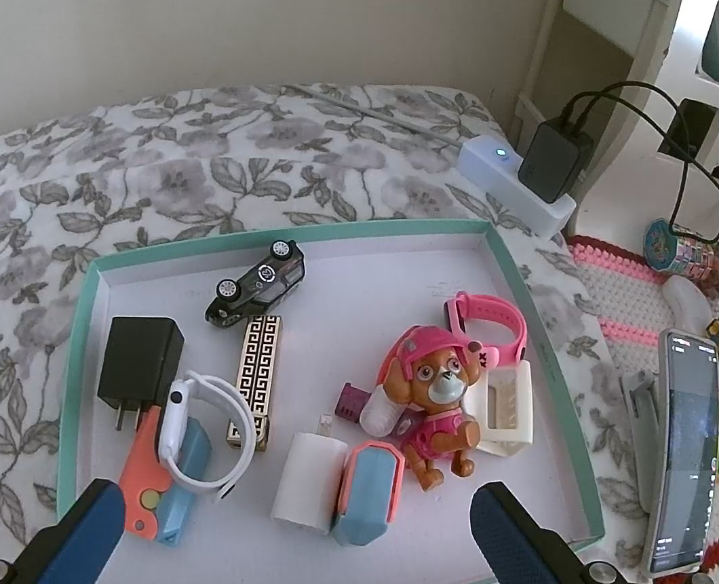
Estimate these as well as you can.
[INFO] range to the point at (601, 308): 330 millimetres
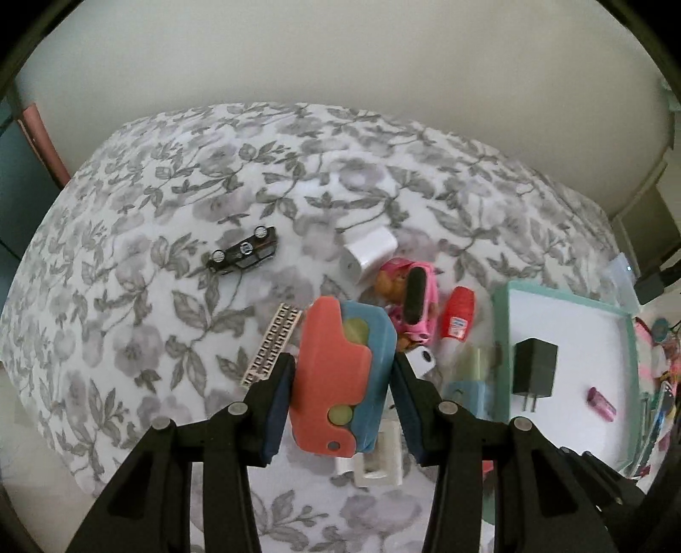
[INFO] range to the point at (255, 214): 272 millimetres
